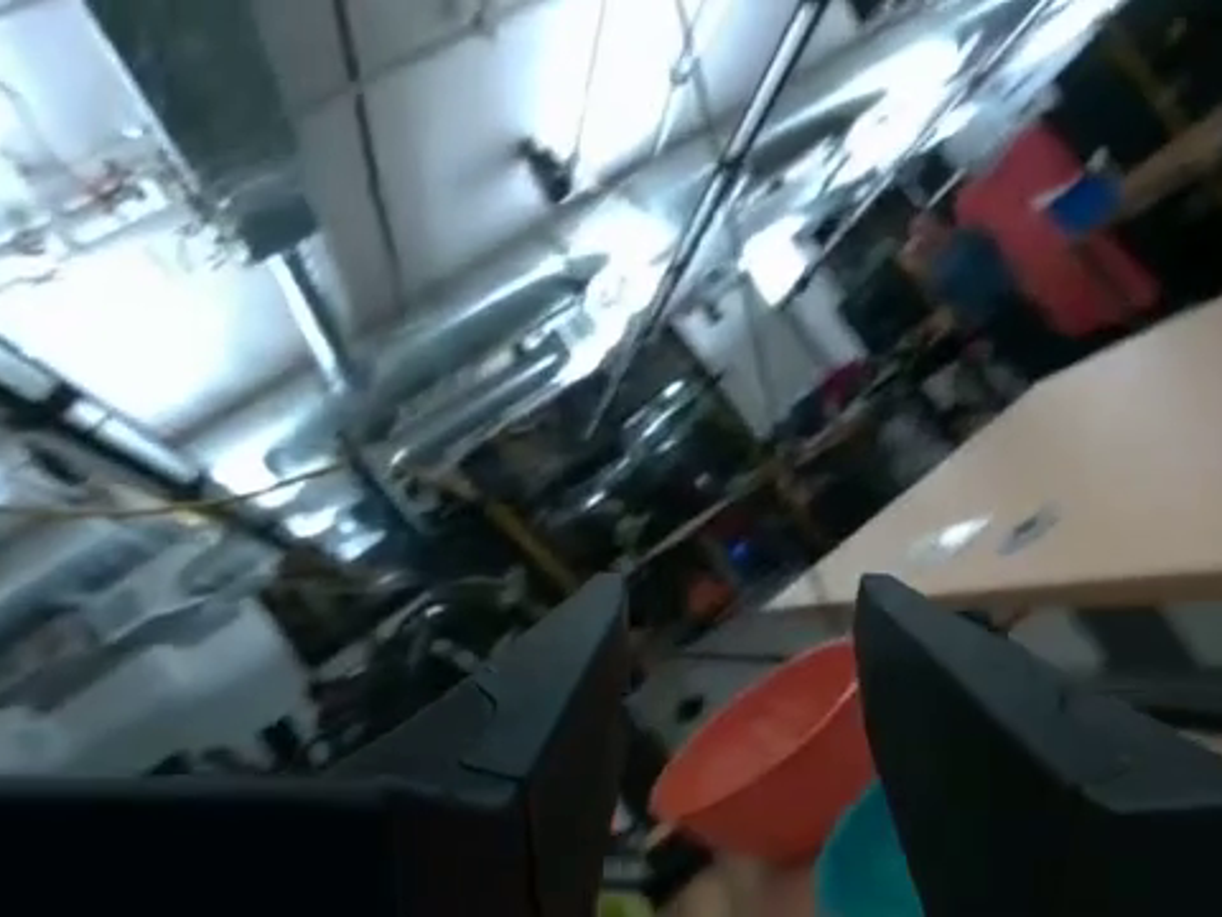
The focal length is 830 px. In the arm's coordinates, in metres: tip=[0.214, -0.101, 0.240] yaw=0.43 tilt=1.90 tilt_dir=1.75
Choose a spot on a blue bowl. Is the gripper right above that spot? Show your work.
Blue bowl: pixel (861, 877)
Where the gripper would land: below the image
Offset right in the image ≈ -0.037 m
Offset up in the image ≈ 0.359 m
Image right, in the arm's axes = (cos(yaw), sin(yaw)) = (cos(0.43), sin(0.43)) = (0.909, 0.417)
Image up, in the arm's axes = (-sin(yaw), cos(yaw)) = (-0.417, 0.909)
Move = offset right * image right + offset up * image up = -0.037 * (0.909, 0.417) + 0.359 * (-0.417, 0.909) = (-0.183, 0.311) m
Target = tip + move = (0.214, -0.101) + (-0.183, 0.311) = (0.031, 0.210) m
Distance to move = sqrt((-0.183)^2 + 0.311^2) = 0.361 m
Lined up (within 0.02 m)? 0.361 >= 0.02, so no
